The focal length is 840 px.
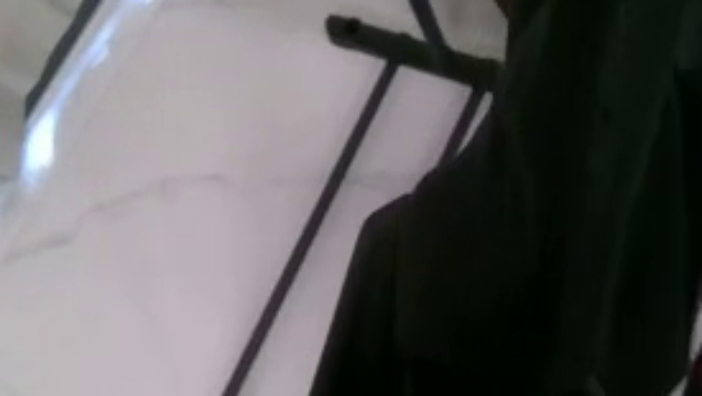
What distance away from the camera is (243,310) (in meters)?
1.200

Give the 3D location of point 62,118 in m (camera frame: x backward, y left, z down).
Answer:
(-1.441, 0.494, -0.134)

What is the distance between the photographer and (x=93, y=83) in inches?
56.91

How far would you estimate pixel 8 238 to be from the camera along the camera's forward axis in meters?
1.383

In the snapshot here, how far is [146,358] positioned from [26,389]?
0.212m

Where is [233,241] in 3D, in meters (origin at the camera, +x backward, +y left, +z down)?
(-1.247, 0.174, 0.066)

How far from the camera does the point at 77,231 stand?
1344 mm

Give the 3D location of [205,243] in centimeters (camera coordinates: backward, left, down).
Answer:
(-126.1, 21.9, 7.1)

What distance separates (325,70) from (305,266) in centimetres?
31.8

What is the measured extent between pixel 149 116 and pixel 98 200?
161mm

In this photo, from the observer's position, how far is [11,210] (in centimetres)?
140.3

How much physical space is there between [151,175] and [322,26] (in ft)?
1.181

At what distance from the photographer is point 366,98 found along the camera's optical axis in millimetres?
1263

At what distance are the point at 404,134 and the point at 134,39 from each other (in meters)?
0.537

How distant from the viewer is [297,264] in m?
1.198

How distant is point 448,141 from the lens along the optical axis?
46.84 inches

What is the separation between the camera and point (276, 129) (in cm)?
129.5

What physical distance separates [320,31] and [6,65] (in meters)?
0.535
